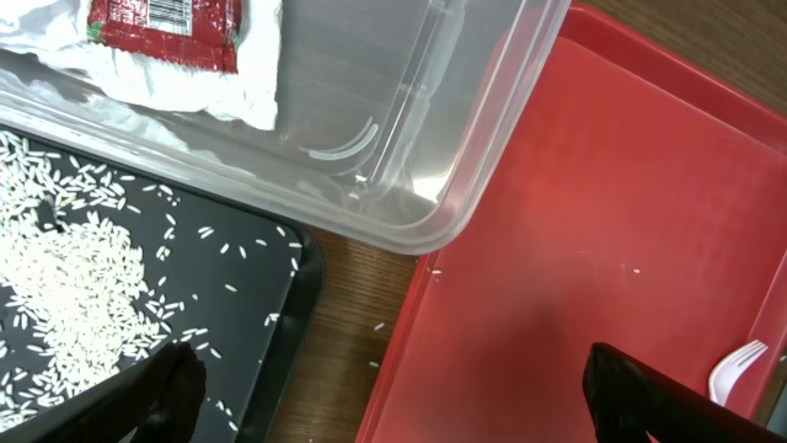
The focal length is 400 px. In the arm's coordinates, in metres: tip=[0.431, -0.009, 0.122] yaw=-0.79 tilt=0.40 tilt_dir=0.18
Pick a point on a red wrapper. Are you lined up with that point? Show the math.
Red wrapper: at (181, 31)
Spot straight below the gripper: (336, 251)
Error right in the image ≈ -0.069 m
Error up in the image ≈ 0.105 m
Image right, in the arm's axes = (cos(yaw), sin(yaw)) = (cos(-0.79), sin(-0.79)) = (0.704, -0.710)
Image up, in the arm's axes = (-sin(yaw), cos(yaw)) = (0.710, 0.704)
Move = error right * image right + error up * image up = -0.069 * (0.704, -0.710) + 0.105 * (0.710, 0.704) = (0.026, 0.123) m
Goal = tip + move = (0.431, -0.009) + (0.026, 0.123) = (0.457, 0.114) m
Length of the move = sqrt(0.026^2 + 0.123^2) = 0.126 m
Lined up (within 0.02 m)? 0.126 >= 0.02, so no
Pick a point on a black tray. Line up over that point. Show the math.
Black tray: at (250, 374)
Spot straight below the gripper: (336, 251)
Error right in the image ≈ -0.048 m
Error up in the image ≈ -0.069 m
Image right, in the arm's axes = (cos(yaw), sin(yaw)) = (cos(-0.79), sin(-0.79)) = (0.704, -0.710)
Image up, in the arm's axes = (-sin(yaw), cos(yaw)) = (0.710, 0.704)
Move = error right * image right + error up * image up = -0.048 * (0.704, -0.710) + (-0.069) * (0.710, 0.704) = (-0.083, -0.014) m
Goal = tip + move = (0.431, -0.009) + (-0.083, -0.014) = (0.348, -0.023) m
Length of the move = sqrt((-0.083)^2 + (-0.014)^2) = 0.084 m
Lined up already (within 0.02 m)? 0.084 >= 0.02, so no
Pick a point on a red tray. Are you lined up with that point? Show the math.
Red tray: at (619, 247)
Spot straight below the gripper: (336, 251)
Error right in the image ≈ 0.187 m
Error up in the image ≈ -0.004 m
Image right, in the arm's axes = (cos(yaw), sin(yaw)) = (cos(-0.79), sin(-0.79)) = (0.704, -0.710)
Image up, in the arm's axes = (-sin(yaw), cos(yaw)) = (0.710, 0.704)
Move = error right * image right + error up * image up = 0.187 * (0.704, -0.710) + (-0.004) * (0.710, 0.704) = (0.129, -0.136) m
Goal = tip + move = (0.431, -0.009) + (0.129, -0.136) = (0.560, -0.145) m
Length of the move = sqrt(0.129^2 + (-0.136)^2) = 0.187 m
Lined up (within 0.02 m)? 0.187 >= 0.02, so no
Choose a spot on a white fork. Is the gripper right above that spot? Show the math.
White fork: at (728, 371)
Spot straight below the gripper: (336, 251)
Error right in the image ≈ 0.294 m
Error up in the image ≈ -0.101 m
Image right, in the arm's axes = (cos(yaw), sin(yaw)) = (cos(-0.79), sin(-0.79)) = (0.704, -0.710)
Image up, in the arm's axes = (-sin(yaw), cos(yaw)) = (0.710, 0.704)
Move = error right * image right + error up * image up = 0.294 * (0.704, -0.710) + (-0.101) * (0.710, 0.704) = (0.135, -0.280) m
Goal = tip + move = (0.431, -0.009) + (0.135, -0.280) = (0.566, -0.289) m
Length of the move = sqrt(0.135^2 + (-0.280)^2) = 0.311 m
Lined up (within 0.02 m)? 0.311 >= 0.02, so no
